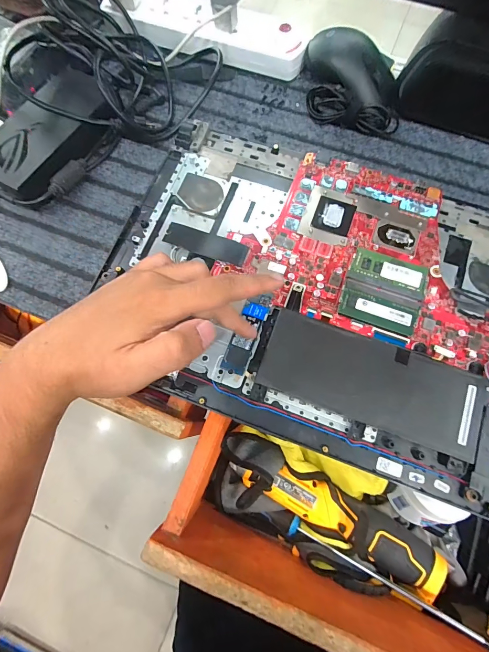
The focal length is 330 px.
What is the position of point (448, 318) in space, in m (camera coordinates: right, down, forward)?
(0.186, -0.006, 0.298)

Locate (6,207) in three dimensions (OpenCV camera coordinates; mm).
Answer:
(-267, -133, 365)

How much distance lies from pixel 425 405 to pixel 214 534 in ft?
0.819

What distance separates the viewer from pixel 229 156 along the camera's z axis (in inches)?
14.24

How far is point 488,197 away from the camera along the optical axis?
13.95 inches

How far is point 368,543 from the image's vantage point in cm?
35.1

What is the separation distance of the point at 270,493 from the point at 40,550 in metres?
0.936

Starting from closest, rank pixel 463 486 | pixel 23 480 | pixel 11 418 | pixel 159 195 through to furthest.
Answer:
pixel 11 418, pixel 23 480, pixel 463 486, pixel 159 195

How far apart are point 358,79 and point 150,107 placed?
245 mm

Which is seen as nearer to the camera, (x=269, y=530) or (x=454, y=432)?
(x=454, y=432)

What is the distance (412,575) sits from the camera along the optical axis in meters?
0.348

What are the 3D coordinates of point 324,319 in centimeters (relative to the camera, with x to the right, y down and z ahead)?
(7.4, -0.6, 30.2)

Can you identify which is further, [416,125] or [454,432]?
[416,125]

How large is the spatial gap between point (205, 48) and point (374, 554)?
2.059 ft

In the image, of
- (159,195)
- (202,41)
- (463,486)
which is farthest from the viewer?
(202,41)

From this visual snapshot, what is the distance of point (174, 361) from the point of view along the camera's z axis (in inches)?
6.76

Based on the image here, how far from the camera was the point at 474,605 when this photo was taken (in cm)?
36.4

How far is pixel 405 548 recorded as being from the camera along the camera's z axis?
13.89 inches

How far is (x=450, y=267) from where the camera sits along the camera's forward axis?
31.4 centimetres

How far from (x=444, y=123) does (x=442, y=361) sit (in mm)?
286

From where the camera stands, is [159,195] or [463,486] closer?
[463,486]

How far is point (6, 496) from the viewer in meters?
0.215

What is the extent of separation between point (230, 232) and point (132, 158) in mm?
161
